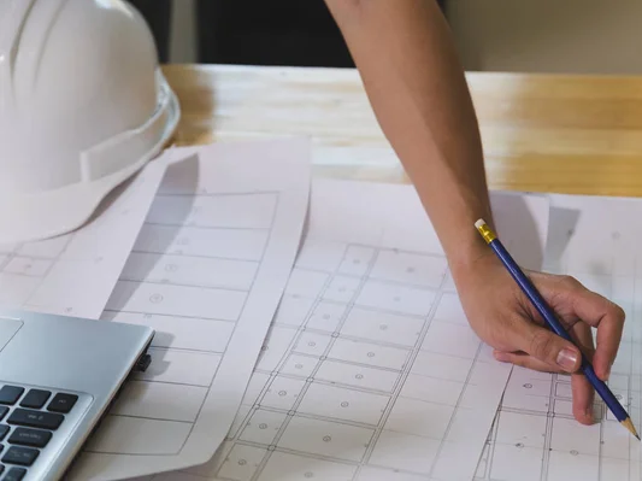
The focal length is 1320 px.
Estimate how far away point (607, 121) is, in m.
1.100
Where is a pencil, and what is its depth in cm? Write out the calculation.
Position in the image: (554, 323)
Endpoints: (479, 220), (638, 439)
Apparent size = sqrt((638 - 479)**2 + (439 - 220)**2) = 271 px
True size ~ 17.0 cm
Depth = focal length * true size / apparent size = 1320 * 17.0 / 271 = 82.8 cm
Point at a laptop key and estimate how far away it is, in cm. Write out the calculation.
Position in the image: (35, 418)
Endpoints: (9, 417), (62, 421)
Apparent size = sqrt((62 - 9)**2 + (421 - 417)**2) = 53 px
True size ~ 3.1 cm
Depth = focal length * true size / apparent size = 1320 * 3.1 / 53 = 77.2 cm
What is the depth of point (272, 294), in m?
0.913
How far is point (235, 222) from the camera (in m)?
0.987
